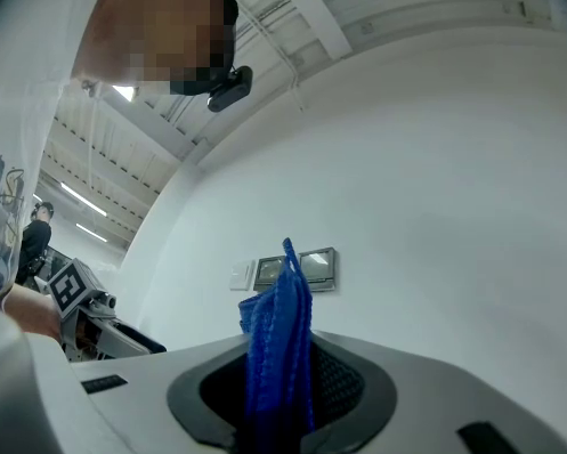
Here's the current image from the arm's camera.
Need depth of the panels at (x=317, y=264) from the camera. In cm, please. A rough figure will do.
The depth is 34 cm.
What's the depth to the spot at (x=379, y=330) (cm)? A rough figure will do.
Roughly 20 cm from the viewpoint.
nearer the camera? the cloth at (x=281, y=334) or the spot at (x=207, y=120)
That would be the cloth at (x=281, y=334).
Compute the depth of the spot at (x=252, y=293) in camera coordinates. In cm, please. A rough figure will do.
The camera is 42 cm from the spot at (x=252, y=293).
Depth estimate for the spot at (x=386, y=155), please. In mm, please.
I'd say 388 mm.
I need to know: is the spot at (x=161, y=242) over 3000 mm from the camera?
no
